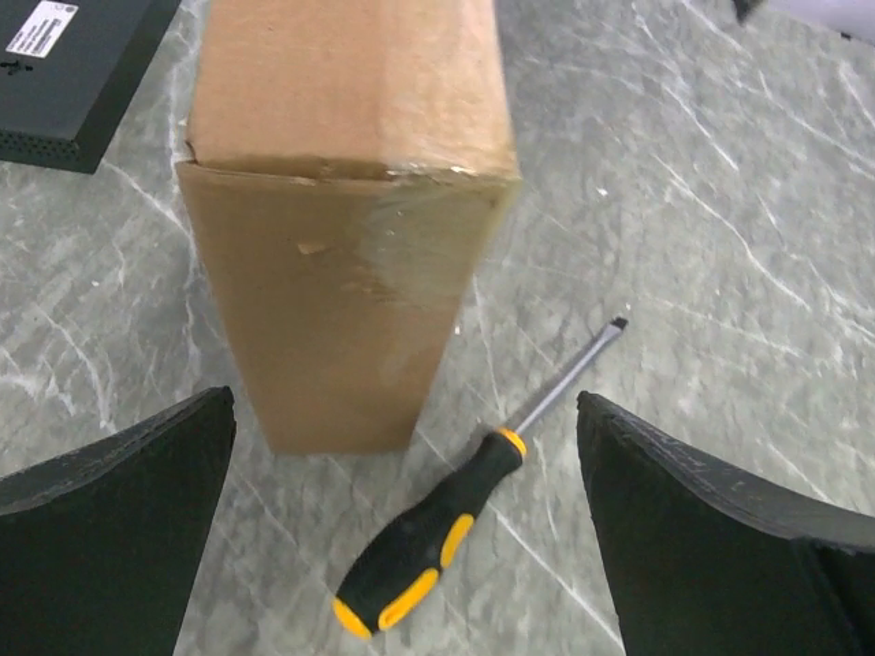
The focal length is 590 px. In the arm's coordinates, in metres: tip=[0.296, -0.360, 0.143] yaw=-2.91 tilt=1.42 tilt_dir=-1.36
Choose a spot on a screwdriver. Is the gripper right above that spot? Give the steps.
Screwdriver: pixel (438, 547)
Spot straight below the gripper: (385, 515)
Error right in the image ~ 0.019 m
Error up in the image ~ -0.018 m
Image right, in the arm's axes = (cos(yaw), sin(yaw)) = (cos(-2.91), sin(-2.91)) = (-0.973, -0.230)
Image up, in the arm's axes = (-sin(yaw), cos(yaw)) = (0.230, -0.973)
Move = error right * image right + error up * image up = 0.019 * (-0.973, -0.230) + (-0.018) * (0.230, -0.973) = (-0.023, 0.013) m
Target = tip + move = (0.296, -0.360) + (-0.023, 0.013) = (0.273, -0.347) m
Length of the move = sqrt((-0.023)**2 + 0.013**2) = 0.026 m
Lined up (within 0.02 m)? 0.026 >= 0.02, so no
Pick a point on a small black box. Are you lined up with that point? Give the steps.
Small black box: pixel (28, 69)
Spot straight below the gripper: (385, 515)
Error right in the image ~ -0.207 m
Error up in the image ~ 0.224 m
Image right, in the arm's axes = (cos(yaw), sin(yaw)) = (cos(-2.91), sin(-2.91)) = (-0.973, -0.230)
Image up, in the arm's axes = (-sin(yaw), cos(yaw)) = (0.230, -0.973)
Move = error right * image right + error up * image up = -0.207 * (-0.973, -0.230) + 0.224 * (0.230, -0.973) = (0.253, -0.170) m
Target = tip + move = (0.296, -0.360) + (0.253, -0.170) = (0.549, -0.530) m
Length of the move = sqrt(0.253**2 + (-0.170)**2) = 0.305 m
Lined up (within 0.02 m)? 0.305 >= 0.02, so no
